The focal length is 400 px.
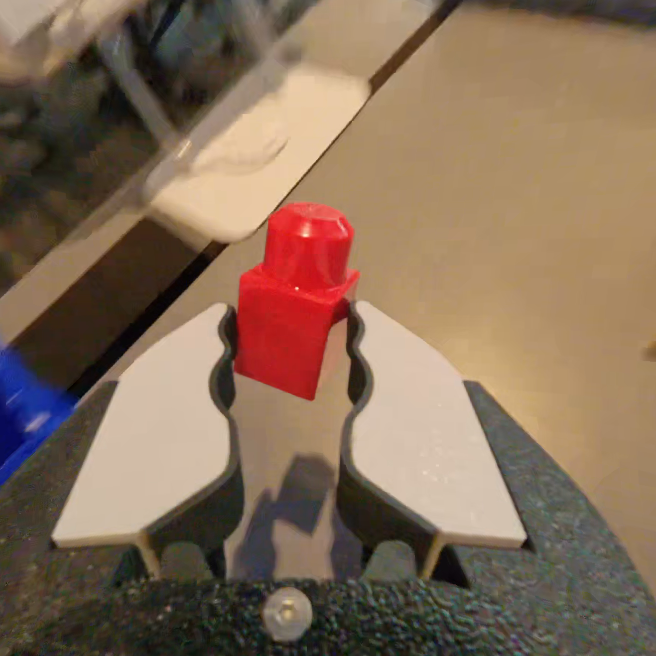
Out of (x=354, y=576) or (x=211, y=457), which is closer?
(x=211, y=457)

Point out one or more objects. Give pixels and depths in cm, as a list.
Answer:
- grey tabletop (538, 227): 34.6 cm
- red single-stud plastic block (292, 320): 12.2 cm

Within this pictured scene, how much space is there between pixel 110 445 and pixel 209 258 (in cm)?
34.0

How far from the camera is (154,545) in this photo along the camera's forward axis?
0.193 ft

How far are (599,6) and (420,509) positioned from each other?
1.872 ft

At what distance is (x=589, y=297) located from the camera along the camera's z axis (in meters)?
0.313

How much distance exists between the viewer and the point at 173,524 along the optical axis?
2.38 inches

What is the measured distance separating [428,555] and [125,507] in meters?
0.049

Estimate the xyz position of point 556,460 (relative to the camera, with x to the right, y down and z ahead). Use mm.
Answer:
(142, 85, 266)

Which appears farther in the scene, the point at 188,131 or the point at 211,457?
the point at 188,131

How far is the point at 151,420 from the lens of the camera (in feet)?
0.254

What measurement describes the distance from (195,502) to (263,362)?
0.071 metres

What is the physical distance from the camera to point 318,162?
0.419 meters

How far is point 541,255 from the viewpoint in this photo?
33.5cm

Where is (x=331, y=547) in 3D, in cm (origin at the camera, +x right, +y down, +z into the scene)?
(0.0, 14.3, 25.7)

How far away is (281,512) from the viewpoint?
0.270 meters

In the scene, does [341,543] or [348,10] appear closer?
[341,543]

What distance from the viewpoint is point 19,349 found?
14.41 inches
